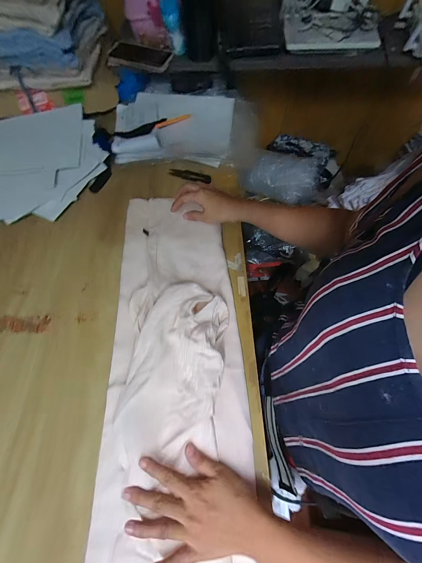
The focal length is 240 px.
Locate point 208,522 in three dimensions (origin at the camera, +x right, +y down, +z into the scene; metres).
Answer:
(-0.003, 0.259, 0.256)

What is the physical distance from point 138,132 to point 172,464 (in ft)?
2.145

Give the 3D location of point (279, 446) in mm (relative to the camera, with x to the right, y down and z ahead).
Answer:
(105, 254, 367)

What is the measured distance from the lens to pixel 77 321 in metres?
0.403

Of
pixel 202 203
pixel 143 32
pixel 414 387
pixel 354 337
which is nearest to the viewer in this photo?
pixel 414 387

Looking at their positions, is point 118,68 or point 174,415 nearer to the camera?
point 174,415

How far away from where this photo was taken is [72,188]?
53.0cm

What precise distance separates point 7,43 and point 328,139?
1.092 m

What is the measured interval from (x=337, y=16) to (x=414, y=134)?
2.209 ft

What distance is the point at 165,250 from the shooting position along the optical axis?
439mm

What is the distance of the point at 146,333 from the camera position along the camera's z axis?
13.72 inches

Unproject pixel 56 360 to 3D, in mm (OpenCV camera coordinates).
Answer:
(-244, 125, 375)

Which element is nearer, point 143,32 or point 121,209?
point 121,209

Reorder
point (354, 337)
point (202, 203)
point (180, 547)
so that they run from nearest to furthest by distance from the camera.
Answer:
point (354, 337) < point (180, 547) < point (202, 203)

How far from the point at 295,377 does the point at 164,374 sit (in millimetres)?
173

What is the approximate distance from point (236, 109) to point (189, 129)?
131 mm

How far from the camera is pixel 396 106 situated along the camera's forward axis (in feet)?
2.852

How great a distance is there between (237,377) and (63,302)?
1.057 feet

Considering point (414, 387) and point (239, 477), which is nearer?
point (414, 387)

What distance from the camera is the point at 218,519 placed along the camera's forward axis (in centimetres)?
25.6

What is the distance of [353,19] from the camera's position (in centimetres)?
59.2

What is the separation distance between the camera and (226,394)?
33.9 centimetres

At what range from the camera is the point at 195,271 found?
0.426m
